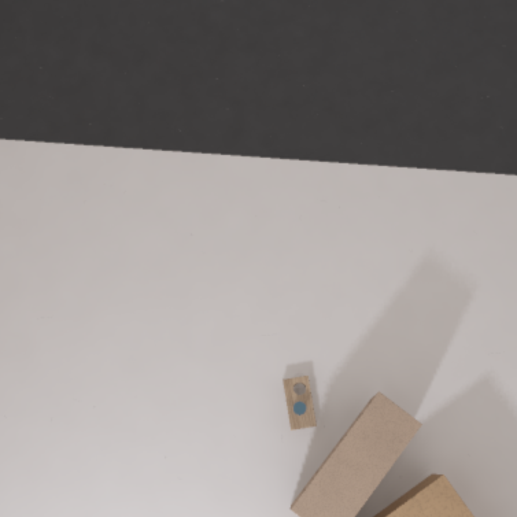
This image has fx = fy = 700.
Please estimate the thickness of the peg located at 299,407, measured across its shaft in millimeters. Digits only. 21
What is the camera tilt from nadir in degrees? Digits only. 17
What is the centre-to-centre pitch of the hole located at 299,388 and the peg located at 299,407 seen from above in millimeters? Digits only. 32
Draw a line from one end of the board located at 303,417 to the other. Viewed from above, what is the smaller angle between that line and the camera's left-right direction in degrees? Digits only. 81
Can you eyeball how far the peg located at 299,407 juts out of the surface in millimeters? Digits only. 13
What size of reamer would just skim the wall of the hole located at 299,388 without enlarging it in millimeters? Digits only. 21
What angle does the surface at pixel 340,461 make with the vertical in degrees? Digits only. 90
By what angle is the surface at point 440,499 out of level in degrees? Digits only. 0
